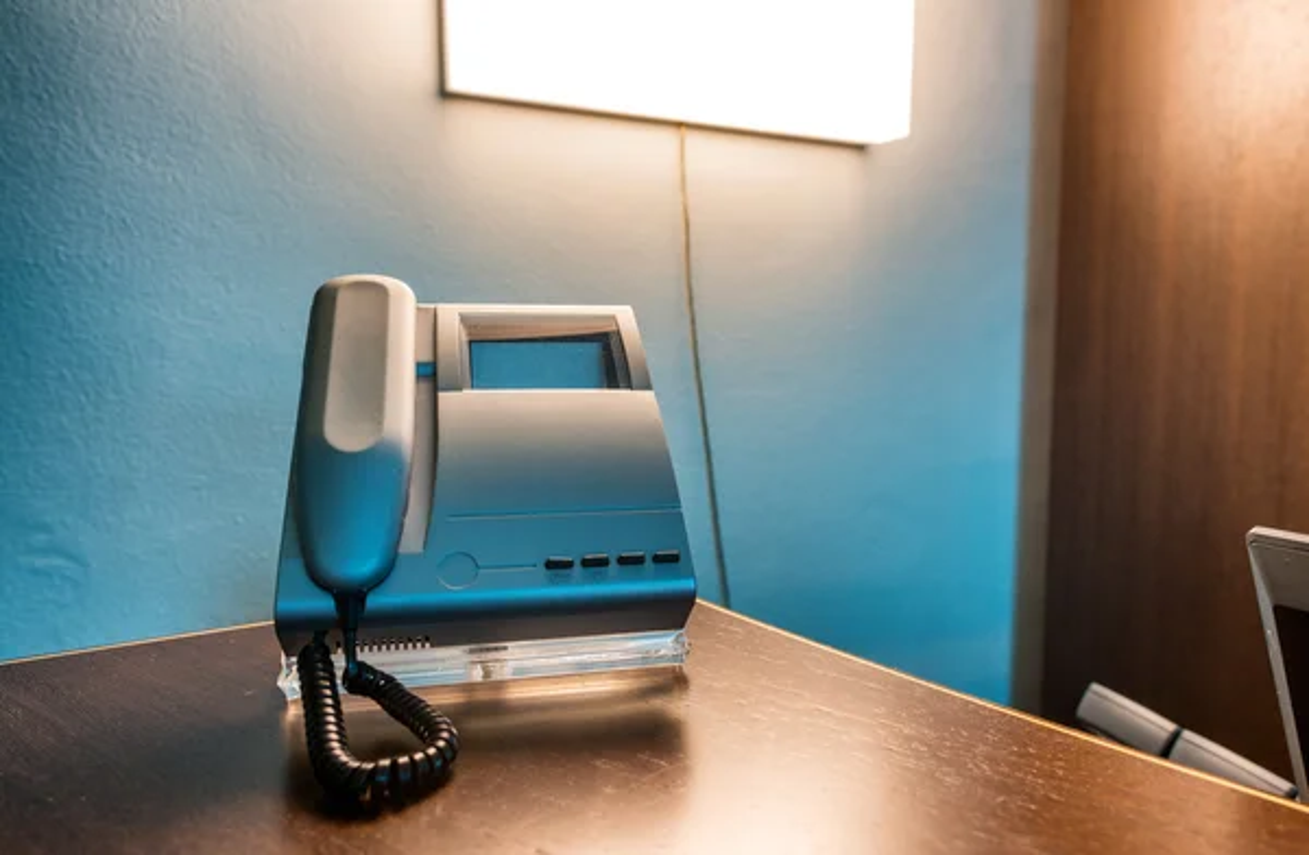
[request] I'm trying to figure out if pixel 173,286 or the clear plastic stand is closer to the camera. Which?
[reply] clear plastic stand
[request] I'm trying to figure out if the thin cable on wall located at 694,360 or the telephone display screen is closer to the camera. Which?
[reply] telephone display screen
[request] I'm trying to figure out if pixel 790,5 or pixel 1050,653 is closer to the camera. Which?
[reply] pixel 790,5
